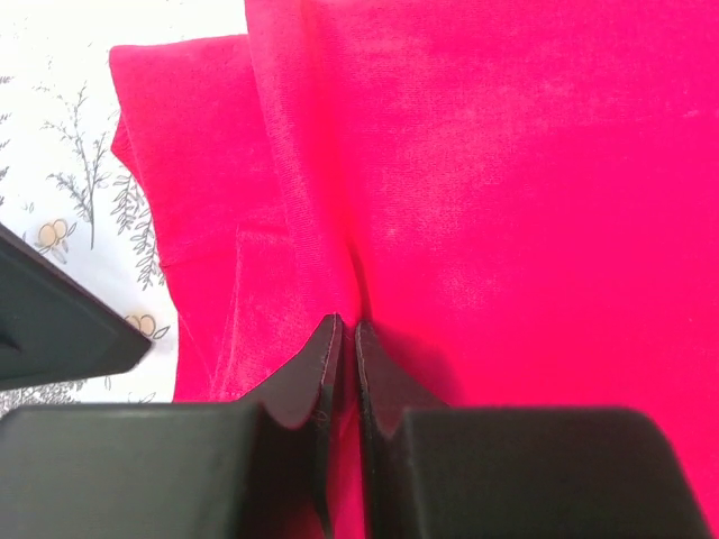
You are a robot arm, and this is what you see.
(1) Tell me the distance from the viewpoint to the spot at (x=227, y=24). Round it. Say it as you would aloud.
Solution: eighteen centimetres
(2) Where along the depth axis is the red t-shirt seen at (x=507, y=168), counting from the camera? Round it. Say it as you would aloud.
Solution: fifteen centimetres
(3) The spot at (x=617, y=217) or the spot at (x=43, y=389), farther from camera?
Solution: the spot at (x=43, y=389)
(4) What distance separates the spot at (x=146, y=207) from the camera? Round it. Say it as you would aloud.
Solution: nineteen centimetres
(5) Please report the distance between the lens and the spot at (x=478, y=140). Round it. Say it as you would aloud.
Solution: fifteen centimetres
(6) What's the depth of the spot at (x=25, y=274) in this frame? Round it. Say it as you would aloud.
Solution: twelve centimetres
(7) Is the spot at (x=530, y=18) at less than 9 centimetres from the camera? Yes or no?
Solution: no
